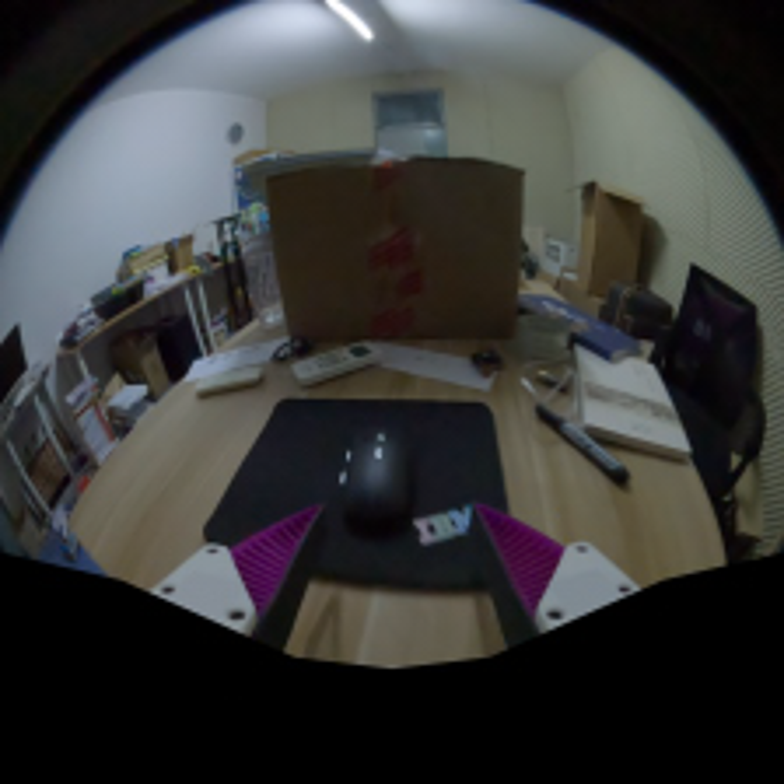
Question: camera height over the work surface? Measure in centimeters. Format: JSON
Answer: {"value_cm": 22.1}

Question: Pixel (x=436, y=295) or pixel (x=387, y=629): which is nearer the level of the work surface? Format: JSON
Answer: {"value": "pixel (x=387, y=629)"}

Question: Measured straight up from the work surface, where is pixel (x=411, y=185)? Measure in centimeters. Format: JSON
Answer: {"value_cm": 26.6}

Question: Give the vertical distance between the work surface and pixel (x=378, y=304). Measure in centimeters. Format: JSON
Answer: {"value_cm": 6.7}

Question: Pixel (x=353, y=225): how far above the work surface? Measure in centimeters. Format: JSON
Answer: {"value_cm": 20.6}

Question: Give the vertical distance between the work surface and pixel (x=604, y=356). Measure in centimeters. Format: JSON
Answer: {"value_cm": 2.2}

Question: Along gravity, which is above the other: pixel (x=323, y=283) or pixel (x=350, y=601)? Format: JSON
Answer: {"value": "pixel (x=323, y=283)"}

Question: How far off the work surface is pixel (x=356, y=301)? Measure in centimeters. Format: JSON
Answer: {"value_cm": 7.4}

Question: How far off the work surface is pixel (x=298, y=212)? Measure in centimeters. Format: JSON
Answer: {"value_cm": 23.9}

